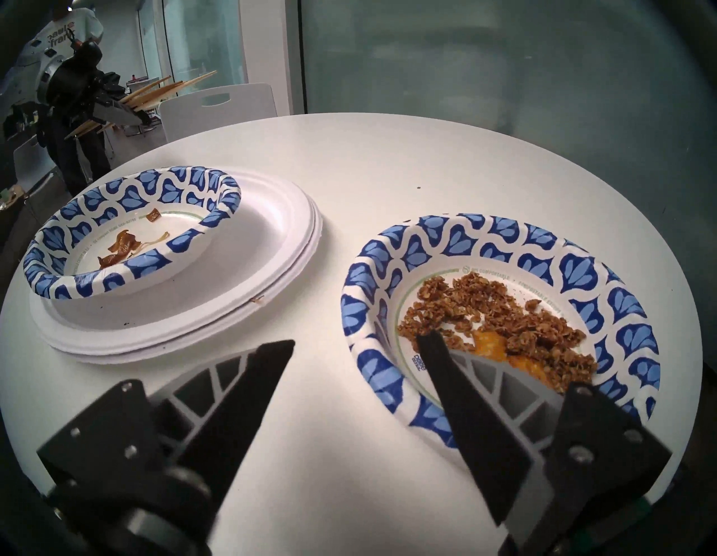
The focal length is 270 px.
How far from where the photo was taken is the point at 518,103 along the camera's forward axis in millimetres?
609

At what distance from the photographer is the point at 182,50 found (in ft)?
7.379

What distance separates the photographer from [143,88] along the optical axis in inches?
12.06

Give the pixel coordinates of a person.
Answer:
[86,28]

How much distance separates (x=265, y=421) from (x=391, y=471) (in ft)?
0.217

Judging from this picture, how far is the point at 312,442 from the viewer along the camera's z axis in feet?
0.409

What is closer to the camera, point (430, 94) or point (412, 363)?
point (412, 363)

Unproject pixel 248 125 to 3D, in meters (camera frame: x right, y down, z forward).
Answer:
(-0.259, -0.351, 0.625)

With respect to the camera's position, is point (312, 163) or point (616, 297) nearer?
point (616, 297)

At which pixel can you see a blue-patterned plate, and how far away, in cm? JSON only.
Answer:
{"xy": [128, 190], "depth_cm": 23.7}

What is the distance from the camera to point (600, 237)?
0.265 m

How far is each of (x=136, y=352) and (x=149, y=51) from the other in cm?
532.9

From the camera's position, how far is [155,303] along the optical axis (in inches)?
6.93

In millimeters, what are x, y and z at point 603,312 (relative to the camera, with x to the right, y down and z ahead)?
(155, 26, 147)

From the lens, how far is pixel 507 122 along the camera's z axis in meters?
0.655

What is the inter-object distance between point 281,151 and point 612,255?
1.609 feet

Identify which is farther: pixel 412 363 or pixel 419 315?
pixel 419 315

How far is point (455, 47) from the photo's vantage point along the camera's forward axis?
64.5 cm

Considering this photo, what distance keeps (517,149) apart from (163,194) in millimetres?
586
